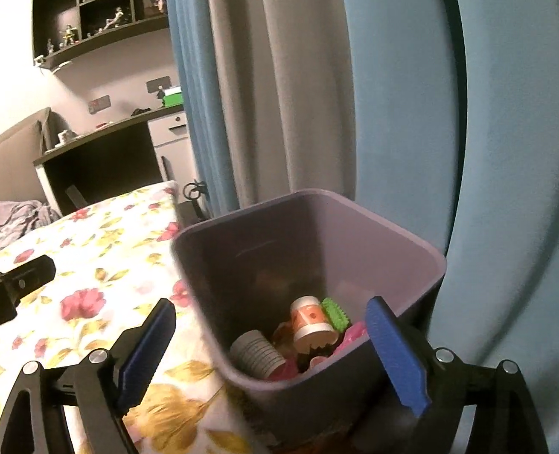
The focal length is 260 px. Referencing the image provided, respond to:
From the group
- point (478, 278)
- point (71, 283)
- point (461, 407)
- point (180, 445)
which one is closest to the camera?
point (461, 407)

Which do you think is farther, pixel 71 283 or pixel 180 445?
pixel 71 283

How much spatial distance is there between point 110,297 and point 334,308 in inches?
13.60

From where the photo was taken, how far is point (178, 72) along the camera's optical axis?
103.3 cm

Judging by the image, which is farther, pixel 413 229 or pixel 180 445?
pixel 413 229

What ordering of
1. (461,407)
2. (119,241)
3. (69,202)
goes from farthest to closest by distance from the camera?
(69,202)
(119,241)
(461,407)

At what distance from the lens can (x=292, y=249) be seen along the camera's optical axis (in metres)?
0.404

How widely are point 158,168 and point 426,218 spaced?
1416 mm

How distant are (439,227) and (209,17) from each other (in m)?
0.528

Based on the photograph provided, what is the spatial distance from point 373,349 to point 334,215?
8.61 inches

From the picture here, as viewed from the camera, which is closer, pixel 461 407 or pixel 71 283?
pixel 461 407

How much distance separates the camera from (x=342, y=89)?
0.962ft

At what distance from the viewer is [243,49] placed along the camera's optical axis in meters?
0.350

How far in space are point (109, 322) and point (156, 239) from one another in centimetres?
17.0

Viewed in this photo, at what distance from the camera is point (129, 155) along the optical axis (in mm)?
1312

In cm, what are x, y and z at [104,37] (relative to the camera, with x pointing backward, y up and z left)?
(-105.5, 120.8, 107.6)

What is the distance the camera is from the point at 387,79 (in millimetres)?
212

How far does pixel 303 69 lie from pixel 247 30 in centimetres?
14.3

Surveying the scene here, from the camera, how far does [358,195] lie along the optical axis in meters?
0.335

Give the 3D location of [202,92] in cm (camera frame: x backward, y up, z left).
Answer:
(-48.8, 28.4, 15.8)

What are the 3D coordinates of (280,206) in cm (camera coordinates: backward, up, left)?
(-37.0, 2.8, -0.2)

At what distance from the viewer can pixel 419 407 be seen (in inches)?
2.10

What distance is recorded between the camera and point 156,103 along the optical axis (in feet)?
5.232
